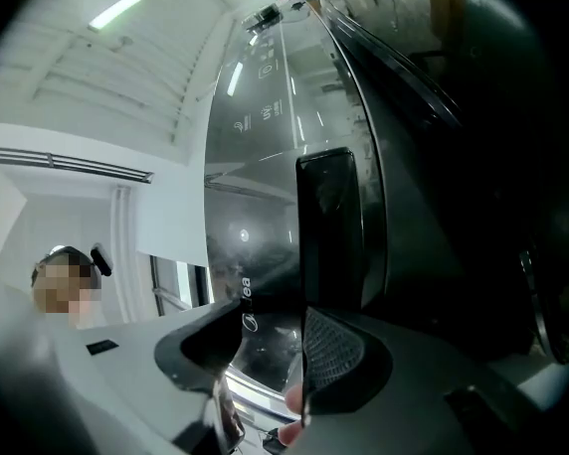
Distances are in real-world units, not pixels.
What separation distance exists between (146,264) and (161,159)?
2.70 m

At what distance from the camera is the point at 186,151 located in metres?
1.56

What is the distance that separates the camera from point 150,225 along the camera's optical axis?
2.04 meters

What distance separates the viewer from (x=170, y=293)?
2429 millimetres

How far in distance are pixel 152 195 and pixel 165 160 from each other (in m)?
1.16

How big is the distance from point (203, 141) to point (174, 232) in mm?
1210

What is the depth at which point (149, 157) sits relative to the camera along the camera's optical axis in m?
1.18

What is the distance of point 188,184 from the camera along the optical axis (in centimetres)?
156.2

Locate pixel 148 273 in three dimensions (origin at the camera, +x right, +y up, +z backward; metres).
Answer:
(-3.079, -1.057, -2.598)

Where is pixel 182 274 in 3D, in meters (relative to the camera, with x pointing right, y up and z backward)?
(-1.694, -0.792, -2.138)

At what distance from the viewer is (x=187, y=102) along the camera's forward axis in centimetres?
159.8

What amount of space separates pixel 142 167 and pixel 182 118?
35.34 inches

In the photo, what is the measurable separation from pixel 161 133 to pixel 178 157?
0.51 m

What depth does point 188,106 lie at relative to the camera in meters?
1.59

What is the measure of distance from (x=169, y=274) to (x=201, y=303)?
1.18 meters

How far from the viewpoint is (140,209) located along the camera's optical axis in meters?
2.27

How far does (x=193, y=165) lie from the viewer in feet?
5.03

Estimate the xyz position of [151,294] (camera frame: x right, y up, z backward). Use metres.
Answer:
(-3.046, -1.560, -2.569)
